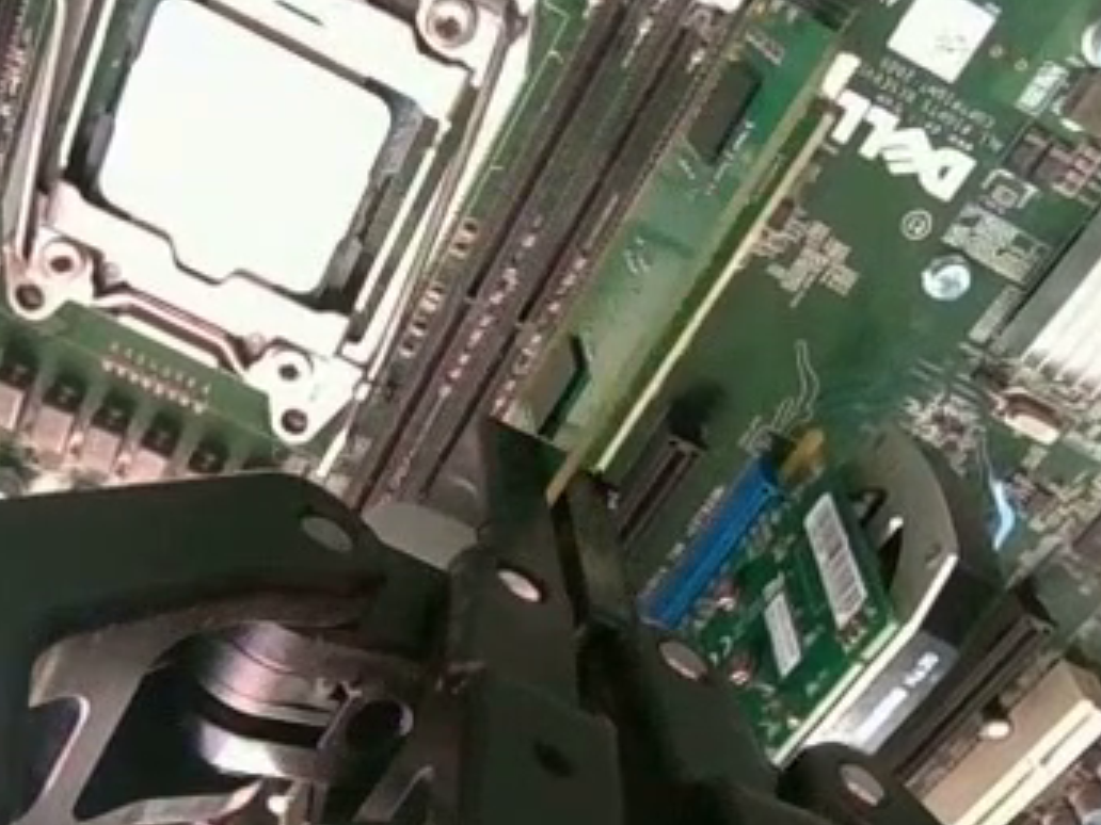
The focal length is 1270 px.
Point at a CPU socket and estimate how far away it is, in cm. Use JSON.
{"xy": [232, 129], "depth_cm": 21.6}
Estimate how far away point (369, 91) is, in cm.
21.1
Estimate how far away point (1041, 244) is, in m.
0.221
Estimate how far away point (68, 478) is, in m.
0.266
